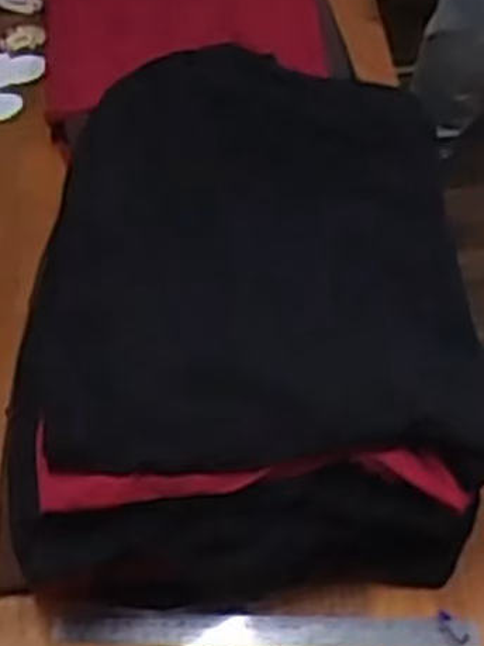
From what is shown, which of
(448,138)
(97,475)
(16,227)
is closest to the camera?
(97,475)

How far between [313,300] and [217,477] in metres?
0.22

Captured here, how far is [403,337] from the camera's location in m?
0.86

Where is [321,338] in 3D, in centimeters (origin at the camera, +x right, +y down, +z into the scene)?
(6.4, 1.3, 85.6)

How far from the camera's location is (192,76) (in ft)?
3.56

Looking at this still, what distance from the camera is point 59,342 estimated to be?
32.02 inches

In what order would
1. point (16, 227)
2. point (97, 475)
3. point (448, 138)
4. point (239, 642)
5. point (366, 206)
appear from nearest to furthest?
point (97, 475) < point (239, 642) < point (366, 206) < point (16, 227) < point (448, 138)

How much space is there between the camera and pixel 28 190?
1.21 m

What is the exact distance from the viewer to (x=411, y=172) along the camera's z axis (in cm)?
98.7

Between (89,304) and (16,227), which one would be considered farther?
(16,227)

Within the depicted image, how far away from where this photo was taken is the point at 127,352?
805 millimetres

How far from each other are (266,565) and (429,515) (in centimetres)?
12.7

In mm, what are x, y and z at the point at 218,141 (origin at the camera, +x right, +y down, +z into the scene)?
(-24, -184, 1108)

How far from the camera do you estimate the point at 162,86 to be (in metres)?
1.10

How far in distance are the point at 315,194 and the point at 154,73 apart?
0.23 m

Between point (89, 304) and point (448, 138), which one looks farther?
point (448, 138)

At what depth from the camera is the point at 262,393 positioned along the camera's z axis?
79.8cm

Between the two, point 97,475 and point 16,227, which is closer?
point 97,475

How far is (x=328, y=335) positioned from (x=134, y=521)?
0.23 m

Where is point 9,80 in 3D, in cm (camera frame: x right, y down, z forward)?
(-29.3, -30.2, 137.5)

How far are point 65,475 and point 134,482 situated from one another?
47mm

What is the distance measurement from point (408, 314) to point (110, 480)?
0.997 ft

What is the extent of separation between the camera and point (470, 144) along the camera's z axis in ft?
7.73
